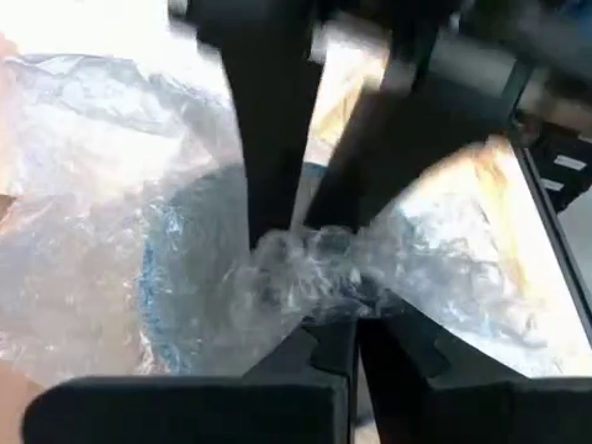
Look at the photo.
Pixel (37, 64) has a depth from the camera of 23.0 centimetres.
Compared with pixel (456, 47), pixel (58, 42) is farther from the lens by 16.6 centimetres.
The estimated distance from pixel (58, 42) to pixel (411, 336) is 26.9 centimetres.
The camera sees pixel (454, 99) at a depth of 8.2 centimetres.
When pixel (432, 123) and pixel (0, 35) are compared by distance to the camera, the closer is pixel (432, 123).
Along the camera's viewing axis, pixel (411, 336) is 7.0 centimetres out.
